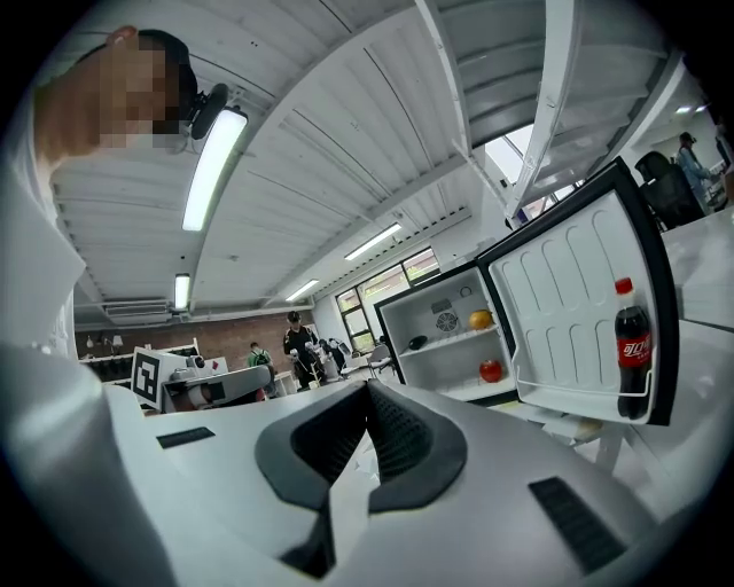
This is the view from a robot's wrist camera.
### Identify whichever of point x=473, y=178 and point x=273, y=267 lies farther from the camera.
point x=273, y=267

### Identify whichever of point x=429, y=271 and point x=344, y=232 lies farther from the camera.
point x=429, y=271

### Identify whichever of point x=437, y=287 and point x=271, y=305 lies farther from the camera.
point x=271, y=305

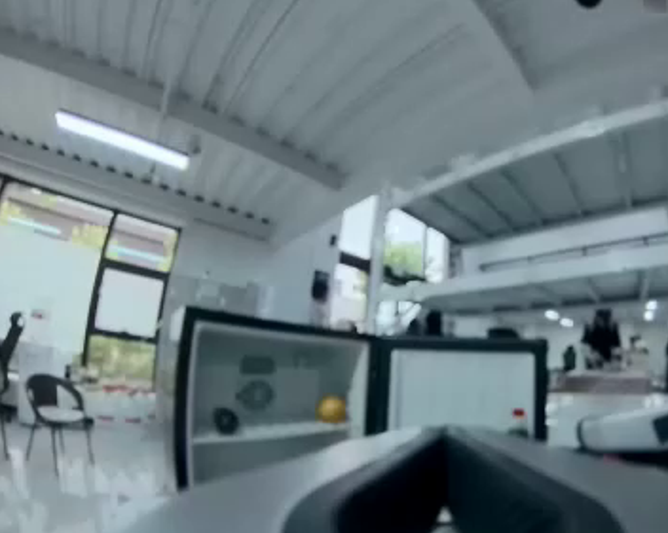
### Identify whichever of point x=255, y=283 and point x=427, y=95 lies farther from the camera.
point x=255, y=283

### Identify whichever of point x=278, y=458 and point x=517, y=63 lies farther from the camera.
point x=517, y=63

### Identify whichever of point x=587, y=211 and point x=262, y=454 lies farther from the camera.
point x=587, y=211

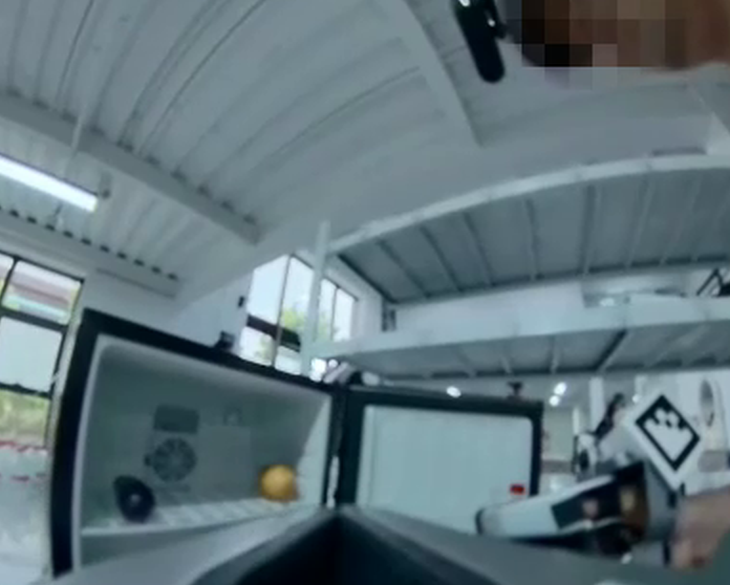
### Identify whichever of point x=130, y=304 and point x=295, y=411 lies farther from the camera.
point x=130, y=304

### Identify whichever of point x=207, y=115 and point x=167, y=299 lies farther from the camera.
point x=167, y=299

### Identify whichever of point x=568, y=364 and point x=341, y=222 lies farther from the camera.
point x=341, y=222

